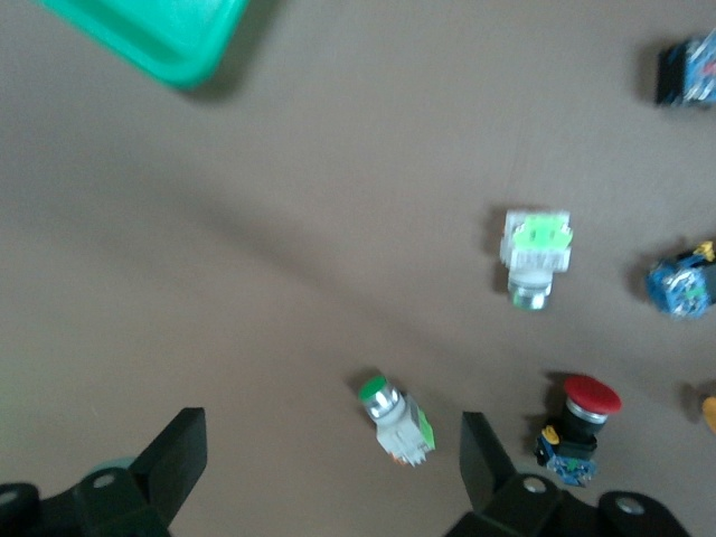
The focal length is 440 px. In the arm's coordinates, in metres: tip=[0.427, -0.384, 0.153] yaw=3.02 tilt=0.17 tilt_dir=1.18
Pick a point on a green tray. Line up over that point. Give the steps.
Green tray: pixel (157, 33)
Spot straight below the gripper: (356, 303)
Gap right in the image ≈ -0.120 m
Gap up in the image ≈ 0.183 m
Image right, in the arm's axes = (cos(yaw), sin(yaw)) = (cos(3.02), sin(3.02)) = (-0.993, 0.121)
Image up, in the arm's axes = (-sin(yaw), cos(yaw)) = (-0.121, -0.993)
Move = gap right × image right + gap up × image up = -0.120 × (-0.993, 0.121) + 0.183 × (-0.121, -0.993) = (0.097, -0.196) m
Target = tip + move = (0.427, -0.384) + (0.097, -0.196) = (0.524, -0.580) m
Length of the move = √(0.097² + (-0.196)²) = 0.219 m
Lined up already (within 0.02 m)? 0.219 ≥ 0.02, so no
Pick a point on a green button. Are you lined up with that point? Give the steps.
Green button: pixel (396, 416)
Spot straight below the gripper: (356, 303)
Gap right in the image ≈ 0.027 m
Gap up in the image ≈ -0.076 m
Image right, in the arm's axes = (cos(yaw), sin(yaw)) = (cos(3.02), sin(3.02)) = (-0.993, 0.121)
Image up, in the arm's axes = (-sin(yaw), cos(yaw)) = (-0.121, -0.993)
Move = gap right × image right + gap up × image up = 0.027 × (-0.993, 0.121) + (-0.076) × (-0.121, -0.993) = (-0.018, 0.079) m
Target = tip + move = (0.427, -0.384) + (-0.018, 0.079) = (0.409, -0.305) m
Length of the move = √((-0.018)² + 0.079²) = 0.081 m
Lined up (within 0.02 m)? 0.081 ≥ 0.02, so no
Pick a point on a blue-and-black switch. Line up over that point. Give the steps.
Blue-and-black switch: pixel (689, 74)
Spot straight below the gripper: (356, 303)
Gap right in the image ≈ 0.190 m
Gap up in the image ≈ 0.143 m
Image right, in the arm's axes = (cos(yaw), sin(yaw)) = (cos(3.02), sin(3.02)) = (-0.993, 0.121)
Image up, in the arm's axes = (-sin(yaw), cos(yaw)) = (-0.121, -0.993)
Move = gap right × image right + gap up × image up = 0.190 × (-0.993, 0.121) + 0.143 × (-0.121, -0.993) = (-0.206, -0.119) m
Target = tip + move = (0.427, -0.384) + (-0.206, -0.119) = (0.221, -0.503) m
Length of the move = √((-0.206)² + (-0.119)²) = 0.238 m
Lined up already (within 0.02 m)? 0.238 ≥ 0.02, so no
